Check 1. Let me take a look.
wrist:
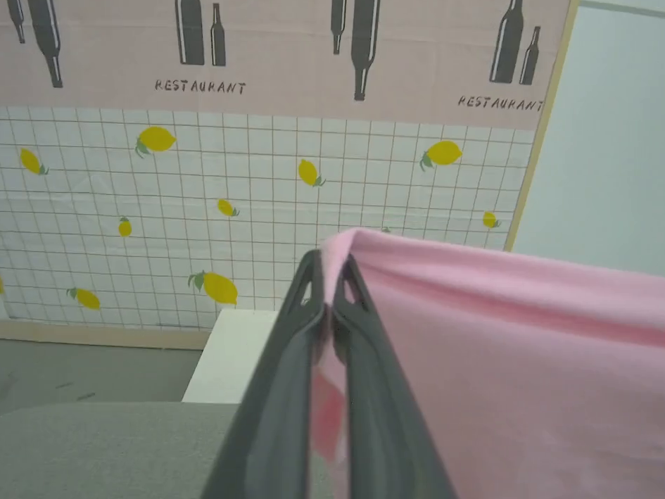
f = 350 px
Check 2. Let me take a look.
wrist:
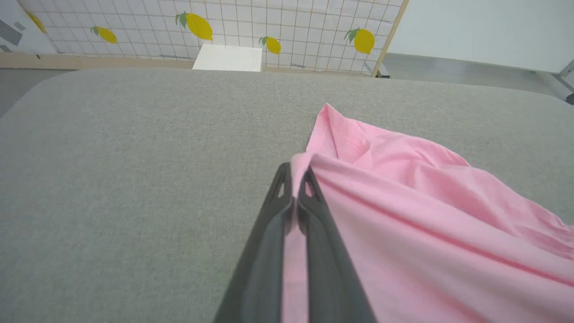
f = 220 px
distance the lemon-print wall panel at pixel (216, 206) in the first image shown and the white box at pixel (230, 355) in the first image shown about 0.295 m
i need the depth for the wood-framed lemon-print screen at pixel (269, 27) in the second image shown about 0.699 m
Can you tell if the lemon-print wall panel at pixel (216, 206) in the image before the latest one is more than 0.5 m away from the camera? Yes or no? yes
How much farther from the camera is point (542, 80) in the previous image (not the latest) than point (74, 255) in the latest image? 0.437 m
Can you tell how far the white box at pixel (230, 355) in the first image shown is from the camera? about 0.673 m
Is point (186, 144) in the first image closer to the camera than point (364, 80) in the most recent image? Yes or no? no
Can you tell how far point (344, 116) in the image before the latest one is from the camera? about 0.627 m
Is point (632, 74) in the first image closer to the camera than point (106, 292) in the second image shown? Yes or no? no
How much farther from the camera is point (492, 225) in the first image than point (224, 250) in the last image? 0.540 m
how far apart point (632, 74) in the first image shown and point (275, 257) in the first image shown about 0.870 m
